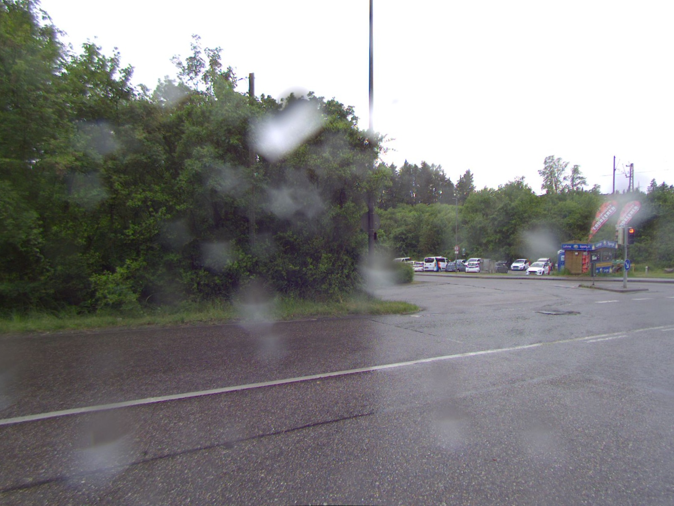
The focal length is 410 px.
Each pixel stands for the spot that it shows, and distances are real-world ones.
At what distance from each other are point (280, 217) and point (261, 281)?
80.4 inches

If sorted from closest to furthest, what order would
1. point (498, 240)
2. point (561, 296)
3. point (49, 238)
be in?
point (49, 238)
point (561, 296)
point (498, 240)

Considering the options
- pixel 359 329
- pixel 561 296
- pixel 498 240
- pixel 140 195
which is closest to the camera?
pixel 140 195

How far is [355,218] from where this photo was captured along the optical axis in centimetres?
1204

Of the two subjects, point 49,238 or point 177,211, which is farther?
point 177,211

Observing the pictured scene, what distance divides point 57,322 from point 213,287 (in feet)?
14.8

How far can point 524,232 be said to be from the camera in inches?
2389

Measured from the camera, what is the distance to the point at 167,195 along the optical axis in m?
10.8

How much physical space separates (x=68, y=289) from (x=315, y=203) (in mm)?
6355

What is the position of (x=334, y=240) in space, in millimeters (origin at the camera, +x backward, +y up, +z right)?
(-11841, 354, -73)

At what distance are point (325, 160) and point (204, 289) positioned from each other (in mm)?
4314

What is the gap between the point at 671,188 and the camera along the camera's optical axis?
59389 millimetres

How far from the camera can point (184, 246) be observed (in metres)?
10.5

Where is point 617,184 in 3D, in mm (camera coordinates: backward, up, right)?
(-22128, 3508, 14969)

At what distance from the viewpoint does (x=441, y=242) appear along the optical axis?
73.4 metres

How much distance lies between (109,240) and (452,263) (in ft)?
150

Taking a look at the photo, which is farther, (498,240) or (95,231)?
(498,240)

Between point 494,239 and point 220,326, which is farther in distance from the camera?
point 494,239

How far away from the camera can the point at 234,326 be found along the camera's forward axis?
1005 centimetres

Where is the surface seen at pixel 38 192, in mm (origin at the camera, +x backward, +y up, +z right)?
(-8372, 1167, -6002)

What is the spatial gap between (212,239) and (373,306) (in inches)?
176

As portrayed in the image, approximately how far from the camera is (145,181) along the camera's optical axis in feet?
35.7

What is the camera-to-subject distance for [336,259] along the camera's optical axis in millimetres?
11636
